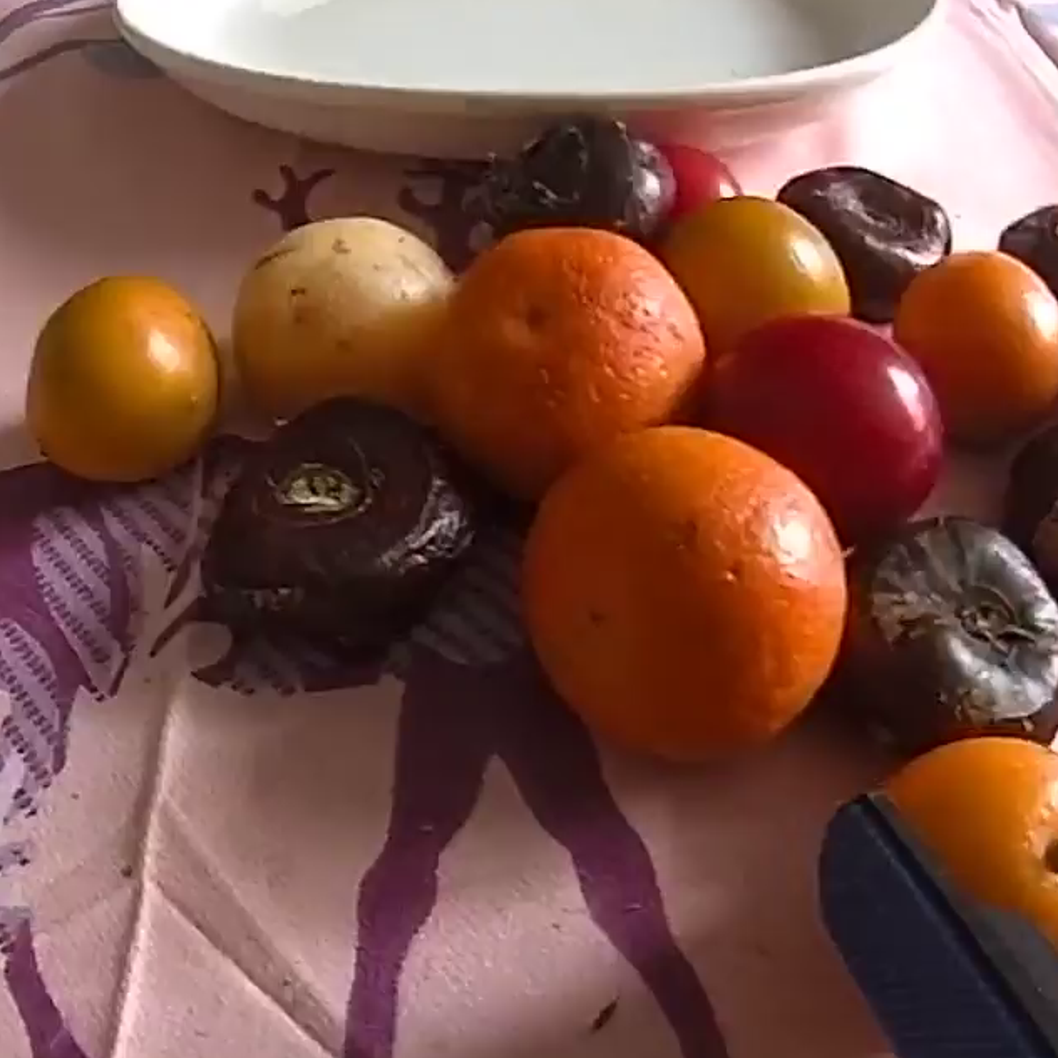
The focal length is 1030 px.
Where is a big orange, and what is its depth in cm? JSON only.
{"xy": [685, 593], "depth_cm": 12.0}
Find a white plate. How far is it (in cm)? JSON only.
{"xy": [444, 4], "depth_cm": 31.1}
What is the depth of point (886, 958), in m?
0.090
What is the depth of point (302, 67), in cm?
28.6
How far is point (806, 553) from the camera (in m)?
0.121
